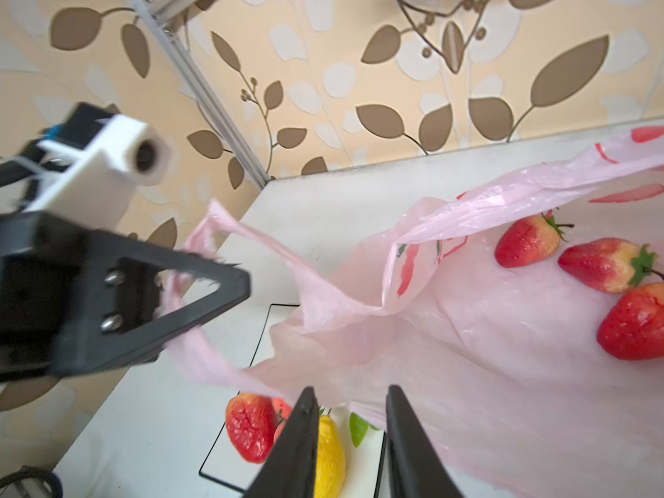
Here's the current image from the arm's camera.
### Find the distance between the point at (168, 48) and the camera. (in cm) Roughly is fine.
67 cm

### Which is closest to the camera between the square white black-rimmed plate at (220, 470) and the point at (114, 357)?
The point at (114, 357)

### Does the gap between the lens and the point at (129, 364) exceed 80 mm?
Yes

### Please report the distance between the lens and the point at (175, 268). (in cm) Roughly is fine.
16 cm

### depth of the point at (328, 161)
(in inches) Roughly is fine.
30 in

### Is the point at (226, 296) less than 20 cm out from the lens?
Yes

